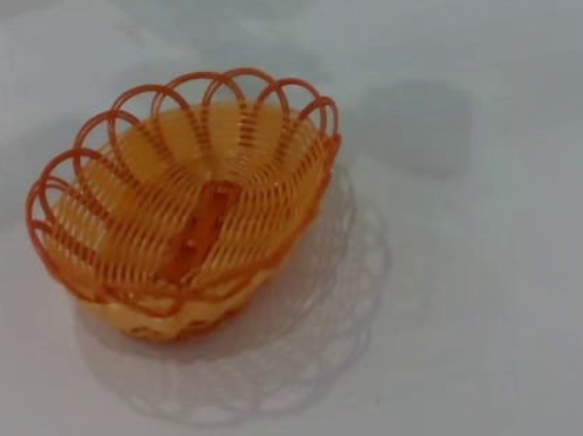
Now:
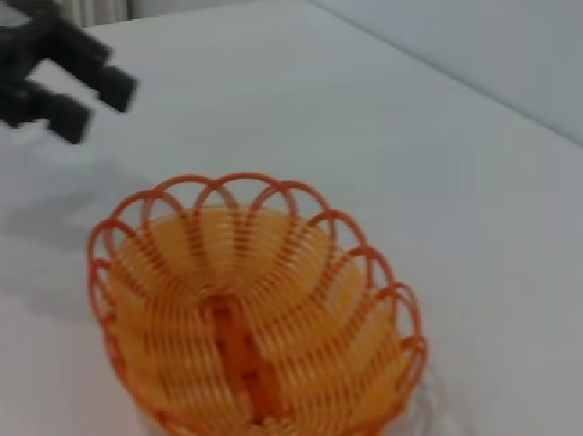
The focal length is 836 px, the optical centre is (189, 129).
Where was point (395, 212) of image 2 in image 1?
[548, 135]
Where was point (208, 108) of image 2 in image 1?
[342, 28]
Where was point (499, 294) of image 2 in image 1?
out of view
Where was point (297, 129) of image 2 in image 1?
[438, 49]
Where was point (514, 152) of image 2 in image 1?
out of view
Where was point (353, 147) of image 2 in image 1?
[500, 68]
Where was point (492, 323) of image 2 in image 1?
out of view
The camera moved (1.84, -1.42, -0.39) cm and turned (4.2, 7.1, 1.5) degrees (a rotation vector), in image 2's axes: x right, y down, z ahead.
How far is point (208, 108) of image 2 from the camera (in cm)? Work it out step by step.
Same point in image 1: (342, 28)
Lens distortion: small
With the camera's turn undone = (342, 28) rotated by (-4.2, -7.1, -1.5) degrees = (234, 88)
Shift in x = 234 - 208 = 26 px
Pixels from centre = 234 - 189 = 45 px
Depth = (focal length * move right - pixels from centre * move ahead) / shift = (836 * 1.84 - 45 * (-0.39)) / 26 = (1538.24 - (-17.55)) / 26 = 1555.79 / 26 = 59.8 cm
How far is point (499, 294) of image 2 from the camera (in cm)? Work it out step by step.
Same point in image 1: out of view, so can't triangulate
Depth by eye ≈ 40.8 cm
